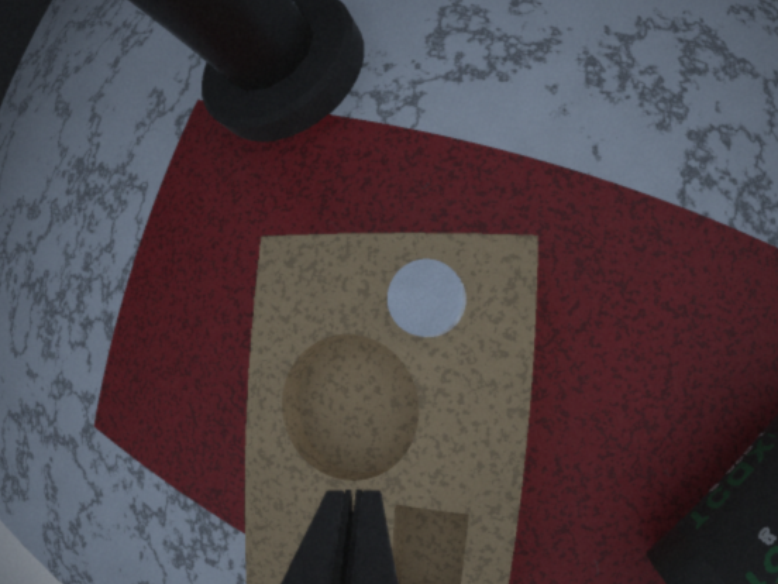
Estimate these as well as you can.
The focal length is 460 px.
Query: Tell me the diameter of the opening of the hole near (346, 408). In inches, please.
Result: approx. 2 inches
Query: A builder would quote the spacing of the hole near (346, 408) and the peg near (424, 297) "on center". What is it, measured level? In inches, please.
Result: approx. 2 inches
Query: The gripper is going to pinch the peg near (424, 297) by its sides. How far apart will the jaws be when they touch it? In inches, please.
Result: approx. 1 inch
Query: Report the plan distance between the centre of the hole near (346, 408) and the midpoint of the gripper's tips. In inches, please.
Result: approx. 1 inch
